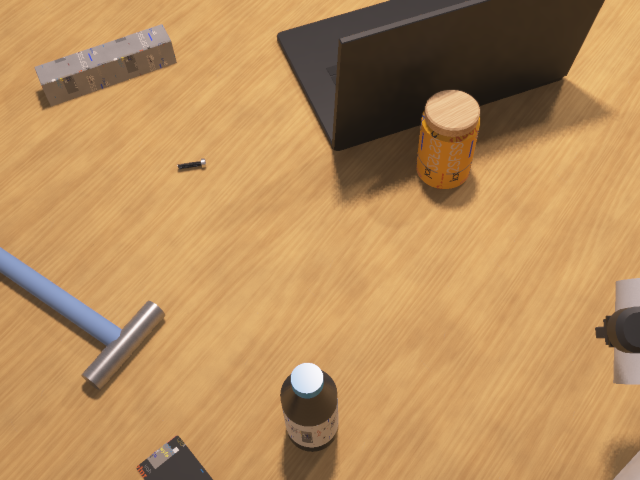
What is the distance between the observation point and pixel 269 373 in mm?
863

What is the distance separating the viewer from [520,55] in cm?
98.6

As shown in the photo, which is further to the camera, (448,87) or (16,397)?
(448,87)

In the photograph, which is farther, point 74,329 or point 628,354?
point 74,329

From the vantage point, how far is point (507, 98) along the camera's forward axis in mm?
1073

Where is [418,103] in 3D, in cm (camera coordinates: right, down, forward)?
(12.7, -17.6, 99.7)

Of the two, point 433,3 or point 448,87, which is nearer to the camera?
point 448,87

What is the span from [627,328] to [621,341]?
1.0cm

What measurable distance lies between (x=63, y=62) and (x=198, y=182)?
0.888ft

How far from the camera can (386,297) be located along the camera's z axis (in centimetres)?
91.0

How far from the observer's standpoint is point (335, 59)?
110.8 centimetres

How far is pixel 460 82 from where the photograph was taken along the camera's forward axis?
990 mm

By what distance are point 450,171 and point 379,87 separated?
5.34 inches

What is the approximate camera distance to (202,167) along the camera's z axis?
3.341ft

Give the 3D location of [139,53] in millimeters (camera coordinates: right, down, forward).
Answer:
(-254, -262, 1087)

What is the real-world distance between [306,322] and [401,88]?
1.014 feet

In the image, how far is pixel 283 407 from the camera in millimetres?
745
